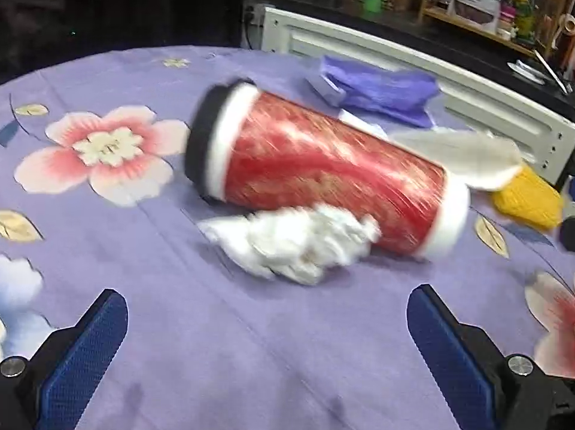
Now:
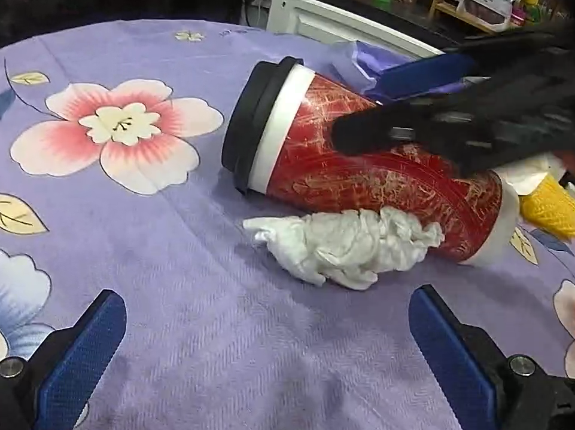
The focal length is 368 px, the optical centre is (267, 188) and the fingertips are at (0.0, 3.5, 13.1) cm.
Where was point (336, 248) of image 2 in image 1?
[274, 243]
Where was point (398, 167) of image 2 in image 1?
[333, 169]
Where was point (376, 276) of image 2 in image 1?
[319, 269]
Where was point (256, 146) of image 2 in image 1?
[205, 158]
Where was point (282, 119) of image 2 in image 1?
[228, 134]
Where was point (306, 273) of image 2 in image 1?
[252, 266]
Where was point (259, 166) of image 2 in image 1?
[212, 176]
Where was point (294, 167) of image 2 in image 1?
[240, 175]
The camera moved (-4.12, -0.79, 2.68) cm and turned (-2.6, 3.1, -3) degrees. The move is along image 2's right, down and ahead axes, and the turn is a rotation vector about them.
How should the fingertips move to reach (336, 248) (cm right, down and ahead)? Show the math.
Same point in image 1: (274, 243)
Lens distortion: small
Corrected for the turn = (274, 243) rotated by (2.6, -3.1, 3) degrees = (252, 226)
Parallax in x = 252 - 336 = -84 px
Pixels from centre = 252 - 267 = -15 px
Depth = (focal length × move right - pixels from centre × move ahead) / parallax = (368 × (-4.12) - (-15) × 2.68) / (-84) = (-1516.16 - (-40.2)) / (-84) = -1475.96 / (-84) = 17.6 cm
Right of the camera = (x - centre x) × depth / focal length = (336 - 267) × 17.6 / 368 = 3.3 cm
Down from the camera = (y - centre y) × depth / focal length = (248 - 188) × 17.6 / 368 = 2.9 cm
From the fingertips = (right, down, depth) - fingertips = (3.3, 2.9, 17.6) - (0.0, 3.5, 13.1) = (3.3, -0.6, 4.5) cm
Would closing now pinch that exact spot? no
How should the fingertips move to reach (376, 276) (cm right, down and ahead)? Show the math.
Same point in image 1: (319, 269)
Lens distortion: small
Corrected for the turn = (319, 269) rotated by (2.6, -3.1, 3) degrees = (295, 253)
Parallax in x = 295 - 376 = -81 px
Pixels from centre = 295 - 267 = 28 px
Depth = (focal length × move right - pixels from centre × move ahead) / parallax = (368 × (-4.12) - 28 × 2.68) / (-81) = (-1516.16 - 75.04) / (-81) = -1591.2 / (-81) = 19.6 cm
Right of the camera ≈ 6.1 cm
Down from the camera ≈ 4.9 cm
From the fingertips = (right, down, depth) - fingertips = (6.1, 4.9, 19.6) - (0.0, 3.5, 13.1) = (6.1, 1.4, 6.5) cm
Would closing now pinch that exact spot? no
